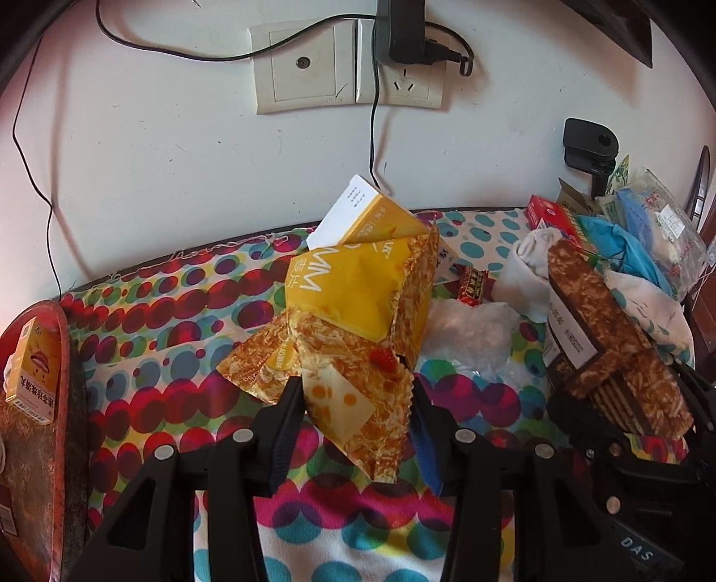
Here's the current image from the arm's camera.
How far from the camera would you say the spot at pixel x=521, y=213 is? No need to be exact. 12 in
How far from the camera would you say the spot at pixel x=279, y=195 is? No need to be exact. 10 in
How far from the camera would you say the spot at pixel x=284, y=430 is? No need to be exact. 3 in
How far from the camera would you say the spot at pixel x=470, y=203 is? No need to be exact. 12 in
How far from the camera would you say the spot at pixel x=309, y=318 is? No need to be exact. 4 in
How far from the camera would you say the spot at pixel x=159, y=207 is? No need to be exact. 8 in
